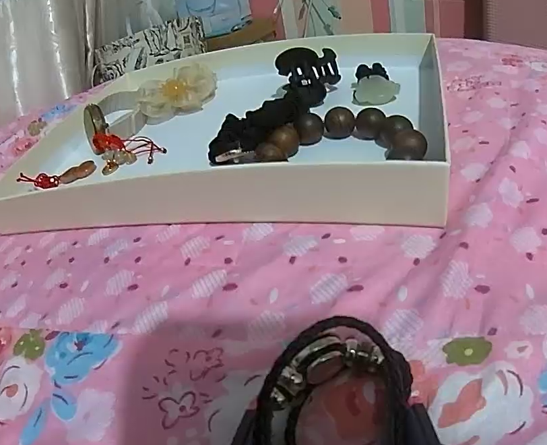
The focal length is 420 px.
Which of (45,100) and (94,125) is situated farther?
(45,100)

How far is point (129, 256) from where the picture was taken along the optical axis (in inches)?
8.32

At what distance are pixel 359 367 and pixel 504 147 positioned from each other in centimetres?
16.1

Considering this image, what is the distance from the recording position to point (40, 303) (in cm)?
20.0

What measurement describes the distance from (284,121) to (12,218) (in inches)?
8.13

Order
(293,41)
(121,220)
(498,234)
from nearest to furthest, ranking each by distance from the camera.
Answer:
(498,234)
(121,220)
(293,41)

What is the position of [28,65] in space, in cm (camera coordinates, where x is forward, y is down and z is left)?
(64.8, -31.7, 46.3)

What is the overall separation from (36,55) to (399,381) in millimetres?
812

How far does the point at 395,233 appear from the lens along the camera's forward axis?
178mm

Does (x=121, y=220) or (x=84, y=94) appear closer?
(x=121, y=220)

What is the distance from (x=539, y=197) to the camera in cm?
17.4

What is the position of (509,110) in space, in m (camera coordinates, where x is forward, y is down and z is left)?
(0.244, -0.084, -0.155)

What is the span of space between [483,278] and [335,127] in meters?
0.14

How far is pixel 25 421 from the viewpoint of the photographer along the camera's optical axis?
0.460 feet

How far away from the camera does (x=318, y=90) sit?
30.1 cm

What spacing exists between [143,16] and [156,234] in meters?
1.00

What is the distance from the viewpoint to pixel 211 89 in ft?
1.21

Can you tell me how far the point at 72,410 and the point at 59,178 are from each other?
0.758 feet

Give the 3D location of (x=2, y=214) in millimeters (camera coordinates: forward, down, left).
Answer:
(267, -18, 205)

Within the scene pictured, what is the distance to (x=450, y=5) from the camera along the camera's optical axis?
0.91 metres

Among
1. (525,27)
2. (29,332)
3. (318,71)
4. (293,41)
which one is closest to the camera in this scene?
(29,332)

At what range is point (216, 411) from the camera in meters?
0.13

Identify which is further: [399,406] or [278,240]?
[278,240]
